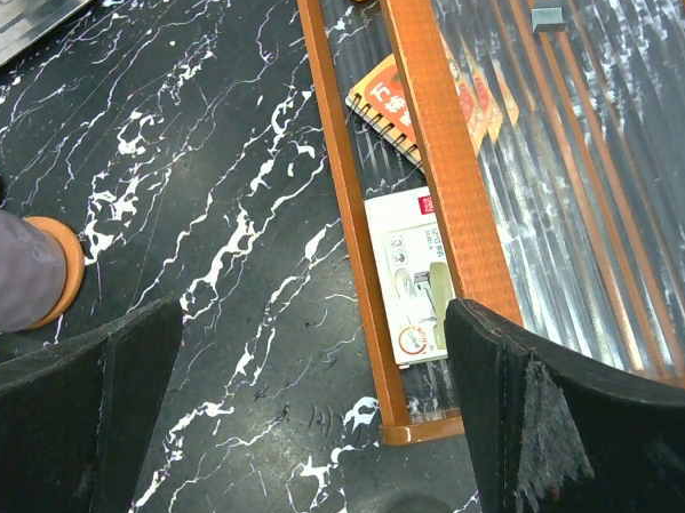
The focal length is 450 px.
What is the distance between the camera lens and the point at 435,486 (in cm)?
29.7

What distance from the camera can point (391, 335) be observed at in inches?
11.07

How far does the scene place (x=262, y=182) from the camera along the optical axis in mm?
355

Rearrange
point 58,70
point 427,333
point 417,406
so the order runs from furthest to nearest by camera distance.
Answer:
point 58,70
point 417,406
point 427,333

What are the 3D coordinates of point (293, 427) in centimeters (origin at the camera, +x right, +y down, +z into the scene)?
(-3.4, 11.9, 31.2)

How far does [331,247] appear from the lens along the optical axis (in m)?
0.339

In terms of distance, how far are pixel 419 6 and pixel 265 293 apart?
21.5cm

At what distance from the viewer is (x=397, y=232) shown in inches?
11.64

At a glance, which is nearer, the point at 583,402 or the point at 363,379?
the point at 583,402

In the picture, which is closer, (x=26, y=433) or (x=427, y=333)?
(x=26, y=433)

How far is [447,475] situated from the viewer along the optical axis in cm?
29.7

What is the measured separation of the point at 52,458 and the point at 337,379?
9.82 inches

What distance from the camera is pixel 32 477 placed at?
72mm

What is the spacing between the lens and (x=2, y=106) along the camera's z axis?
1.286 feet

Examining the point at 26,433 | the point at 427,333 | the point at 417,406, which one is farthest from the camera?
the point at 417,406

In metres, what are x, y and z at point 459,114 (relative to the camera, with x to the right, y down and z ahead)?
(0.048, -0.058, 0.183)

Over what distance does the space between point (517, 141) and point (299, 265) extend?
18.7cm

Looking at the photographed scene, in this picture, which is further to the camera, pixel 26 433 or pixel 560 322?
pixel 560 322

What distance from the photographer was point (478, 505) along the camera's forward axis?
29.2 cm

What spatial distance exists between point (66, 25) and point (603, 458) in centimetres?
50.9

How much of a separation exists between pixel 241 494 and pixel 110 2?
1.427 feet

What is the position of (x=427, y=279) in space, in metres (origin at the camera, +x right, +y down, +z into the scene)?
(0.054, 0.015, 0.286)

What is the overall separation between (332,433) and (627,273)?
0.233m
